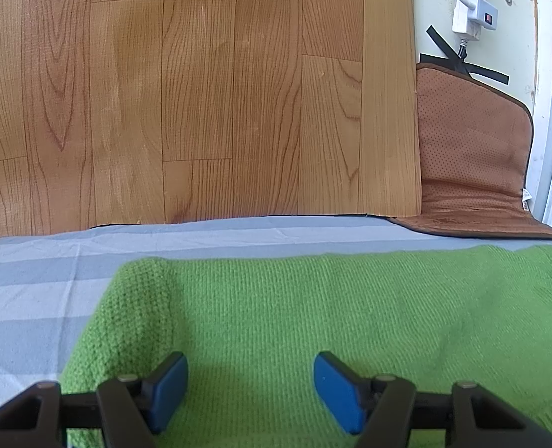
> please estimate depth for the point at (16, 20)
It's roughly 30.3 cm from the lens.
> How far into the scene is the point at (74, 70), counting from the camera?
Estimated at 35.6 cm.
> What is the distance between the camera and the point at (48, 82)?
About 34.9 cm from the camera.
